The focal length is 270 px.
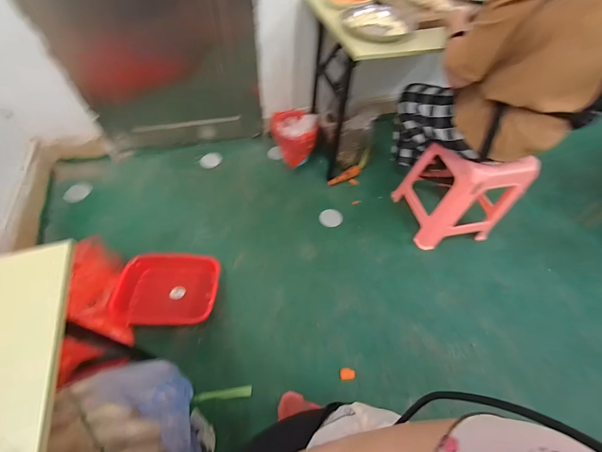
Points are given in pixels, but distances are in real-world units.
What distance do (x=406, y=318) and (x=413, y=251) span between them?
332 mm

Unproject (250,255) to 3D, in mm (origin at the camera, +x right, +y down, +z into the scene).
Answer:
(-242, 141, 1286)

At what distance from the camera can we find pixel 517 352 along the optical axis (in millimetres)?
1100

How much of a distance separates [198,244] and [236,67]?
89.9cm

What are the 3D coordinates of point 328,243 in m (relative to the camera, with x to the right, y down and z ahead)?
(0.135, 0.085, 1.326)

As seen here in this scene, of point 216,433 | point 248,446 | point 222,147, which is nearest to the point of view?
point 248,446

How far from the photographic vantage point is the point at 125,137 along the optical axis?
1.42 m

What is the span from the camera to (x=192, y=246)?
1.25 meters

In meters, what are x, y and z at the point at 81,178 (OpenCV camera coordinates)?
(-1.104, -0.241, 1.351)

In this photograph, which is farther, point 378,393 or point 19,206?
point 19,206

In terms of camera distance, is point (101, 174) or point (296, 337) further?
point (101, 174)

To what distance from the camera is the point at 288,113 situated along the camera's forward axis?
1399 mm

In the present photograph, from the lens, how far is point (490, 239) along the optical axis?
1.30m

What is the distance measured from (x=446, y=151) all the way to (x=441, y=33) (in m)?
0.41

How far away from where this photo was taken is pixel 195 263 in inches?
45.98

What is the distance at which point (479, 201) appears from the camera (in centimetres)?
129.6

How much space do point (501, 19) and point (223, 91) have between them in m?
1.20

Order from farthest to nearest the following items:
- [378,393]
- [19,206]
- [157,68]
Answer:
1. [157,68]
2. [19,206]
3. [378,393]

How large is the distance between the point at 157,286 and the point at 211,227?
361 millimetres

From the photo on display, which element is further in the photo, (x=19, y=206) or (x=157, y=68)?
(x=157, y=68)

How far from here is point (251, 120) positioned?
5.062ft

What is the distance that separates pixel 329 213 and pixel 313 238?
15.7 centimetres

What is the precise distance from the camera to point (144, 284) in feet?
3.54
